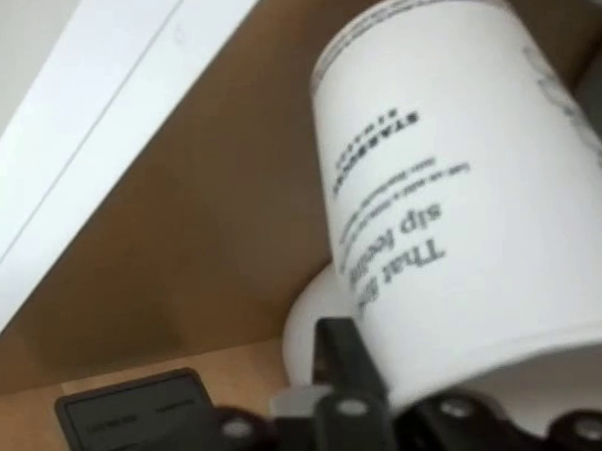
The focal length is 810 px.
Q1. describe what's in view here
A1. A white Starbucks paper cup is tilted mouth-down near the dark gripper, with another white rounded object behind it and a flat black item on a tan surface beside a brown panel.

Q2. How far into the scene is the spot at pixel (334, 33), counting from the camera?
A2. 21.0 centimeters.

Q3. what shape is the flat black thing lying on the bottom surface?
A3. It's a rectangle with rounded corners.

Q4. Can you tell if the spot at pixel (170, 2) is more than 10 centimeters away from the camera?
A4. Yes.

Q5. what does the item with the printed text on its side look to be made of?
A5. Paper or thin card

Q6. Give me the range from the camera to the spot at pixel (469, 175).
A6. 15.3 centimeters.

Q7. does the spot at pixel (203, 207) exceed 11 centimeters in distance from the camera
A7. Yes.

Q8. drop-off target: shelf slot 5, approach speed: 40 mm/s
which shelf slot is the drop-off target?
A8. Slot 5

